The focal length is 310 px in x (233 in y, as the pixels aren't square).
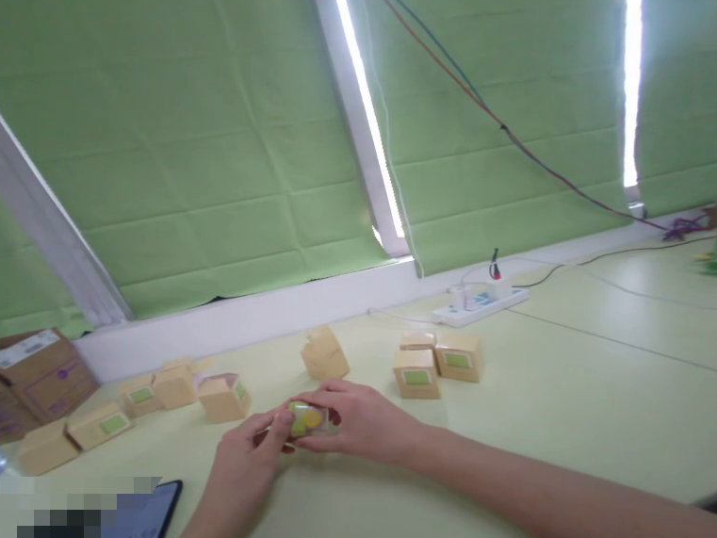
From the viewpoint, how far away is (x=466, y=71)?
2.588 ft

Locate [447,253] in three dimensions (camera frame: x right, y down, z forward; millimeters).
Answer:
(230, -52, 843)

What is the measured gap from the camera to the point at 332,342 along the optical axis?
0.484 metres

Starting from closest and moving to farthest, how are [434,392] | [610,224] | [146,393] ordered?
1. [434,392]
2. [146,393]
3. [610,224]

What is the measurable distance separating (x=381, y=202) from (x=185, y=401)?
74.3 centimetres

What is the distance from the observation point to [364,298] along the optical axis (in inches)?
31.35

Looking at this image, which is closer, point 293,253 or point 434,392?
point 434,392

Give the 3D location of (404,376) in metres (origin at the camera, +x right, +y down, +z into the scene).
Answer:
(0.060, 0.189, 0.401)

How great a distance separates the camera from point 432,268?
83.1cm

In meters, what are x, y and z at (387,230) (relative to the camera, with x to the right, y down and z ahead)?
(0.077, -0.138, 0.869)

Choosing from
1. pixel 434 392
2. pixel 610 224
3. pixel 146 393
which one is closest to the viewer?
pixel 434 392

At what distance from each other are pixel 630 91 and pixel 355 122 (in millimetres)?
811

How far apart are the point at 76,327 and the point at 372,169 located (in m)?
0.904

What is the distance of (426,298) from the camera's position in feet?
2.749

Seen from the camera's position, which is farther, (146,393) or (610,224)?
(610,224)

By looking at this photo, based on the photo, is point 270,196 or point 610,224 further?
point 610,224

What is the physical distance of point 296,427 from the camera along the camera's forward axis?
30.0 cm

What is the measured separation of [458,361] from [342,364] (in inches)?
7.11

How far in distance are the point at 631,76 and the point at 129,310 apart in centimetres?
158.6

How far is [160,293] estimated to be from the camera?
29.75 inches

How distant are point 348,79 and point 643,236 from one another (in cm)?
96.7

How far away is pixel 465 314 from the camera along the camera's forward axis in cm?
64.8

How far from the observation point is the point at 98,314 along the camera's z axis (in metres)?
0.668
